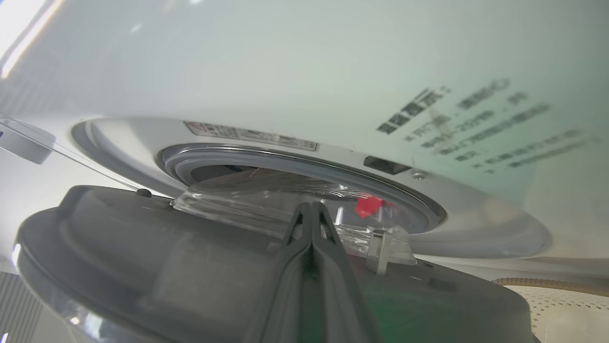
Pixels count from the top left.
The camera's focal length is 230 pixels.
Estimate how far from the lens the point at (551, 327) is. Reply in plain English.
282 millimetres, roughly.
